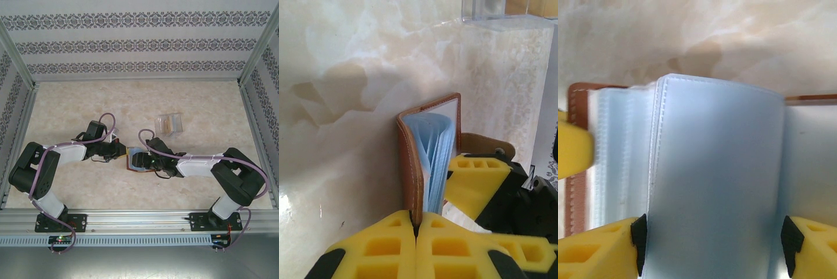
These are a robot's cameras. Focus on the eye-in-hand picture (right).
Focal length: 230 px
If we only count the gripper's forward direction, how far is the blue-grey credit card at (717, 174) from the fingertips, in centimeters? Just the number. 0.6
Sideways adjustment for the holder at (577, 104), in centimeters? left: 5.8
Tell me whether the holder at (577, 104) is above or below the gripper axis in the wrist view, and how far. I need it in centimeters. up: 4.5
